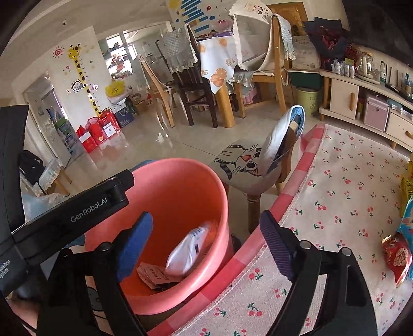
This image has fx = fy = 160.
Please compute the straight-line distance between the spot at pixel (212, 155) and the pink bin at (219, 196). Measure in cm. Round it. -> 97cm
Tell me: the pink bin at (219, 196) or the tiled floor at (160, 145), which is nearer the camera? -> The pink bin
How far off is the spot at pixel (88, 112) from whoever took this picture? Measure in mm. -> 2189mm
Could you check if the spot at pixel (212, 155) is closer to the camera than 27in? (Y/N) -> N
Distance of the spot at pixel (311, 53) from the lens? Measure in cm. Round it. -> 83cm
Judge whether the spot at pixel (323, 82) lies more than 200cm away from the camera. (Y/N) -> N
